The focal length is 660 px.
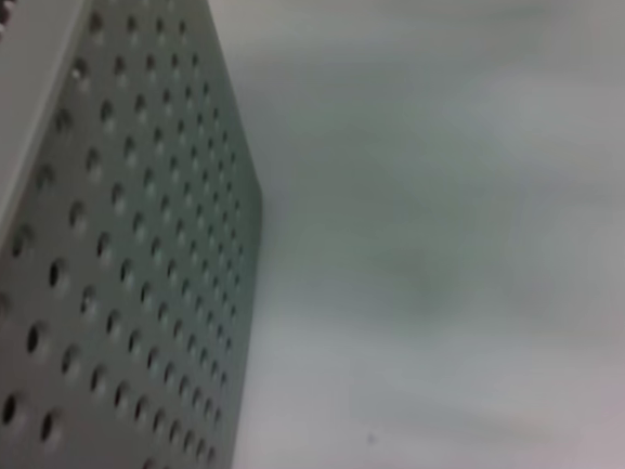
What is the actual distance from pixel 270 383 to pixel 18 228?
0.461 ft

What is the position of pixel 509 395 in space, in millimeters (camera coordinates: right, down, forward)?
(62, 51, 207)

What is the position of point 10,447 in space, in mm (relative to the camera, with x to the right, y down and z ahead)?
(-41, 29, 91)

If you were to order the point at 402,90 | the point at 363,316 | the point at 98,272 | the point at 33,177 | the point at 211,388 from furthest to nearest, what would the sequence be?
1. the point at 402,90
2. the point at 363,316
3. the point at 211,388
4. the point at 98,272
5. the point at 33,177

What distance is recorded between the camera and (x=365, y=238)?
0.239 meters

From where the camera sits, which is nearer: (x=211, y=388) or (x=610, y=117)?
(x=211, y=388)

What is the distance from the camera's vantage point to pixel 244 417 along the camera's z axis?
0.701 ft

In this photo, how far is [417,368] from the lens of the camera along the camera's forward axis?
21.5 cm

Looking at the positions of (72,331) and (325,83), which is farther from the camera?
(325,83)

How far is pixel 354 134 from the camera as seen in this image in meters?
0.262

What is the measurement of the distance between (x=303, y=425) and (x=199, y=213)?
0.084 meters

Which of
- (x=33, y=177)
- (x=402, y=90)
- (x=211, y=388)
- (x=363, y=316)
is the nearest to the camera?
(x=33, y=177)

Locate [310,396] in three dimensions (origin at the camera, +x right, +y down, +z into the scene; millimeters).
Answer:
(-1, 53, 215)

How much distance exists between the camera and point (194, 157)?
0.528ft

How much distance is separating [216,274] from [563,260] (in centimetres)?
12.2

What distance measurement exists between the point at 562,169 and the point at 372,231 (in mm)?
73

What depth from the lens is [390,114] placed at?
0.265 metres

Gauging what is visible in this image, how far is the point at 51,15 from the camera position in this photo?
88mm

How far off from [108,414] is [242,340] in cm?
9.3

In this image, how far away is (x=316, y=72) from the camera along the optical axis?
0.921 ft

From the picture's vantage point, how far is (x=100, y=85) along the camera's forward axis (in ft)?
0.364

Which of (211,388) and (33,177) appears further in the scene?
(211,388)

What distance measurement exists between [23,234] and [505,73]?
221mm
